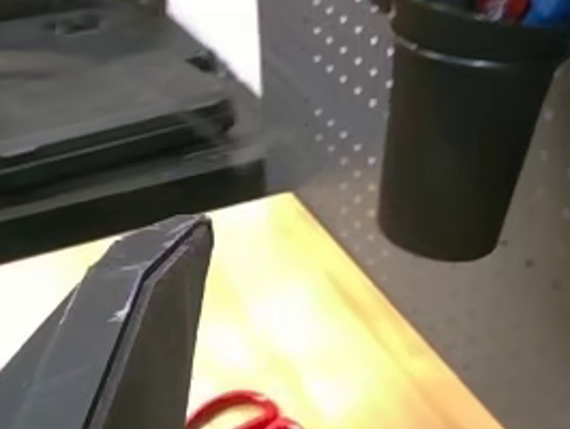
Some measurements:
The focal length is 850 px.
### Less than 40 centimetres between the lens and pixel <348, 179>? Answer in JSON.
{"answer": false}

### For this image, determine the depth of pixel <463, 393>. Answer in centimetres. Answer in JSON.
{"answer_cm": 60.1}

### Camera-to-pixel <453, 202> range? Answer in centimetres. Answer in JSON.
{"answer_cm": 37.2}

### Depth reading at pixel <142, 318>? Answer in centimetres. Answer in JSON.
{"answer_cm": 10.1}

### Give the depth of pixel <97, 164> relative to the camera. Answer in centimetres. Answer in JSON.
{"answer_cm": 111.0}

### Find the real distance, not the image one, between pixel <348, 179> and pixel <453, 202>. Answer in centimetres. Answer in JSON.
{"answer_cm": 34.4}

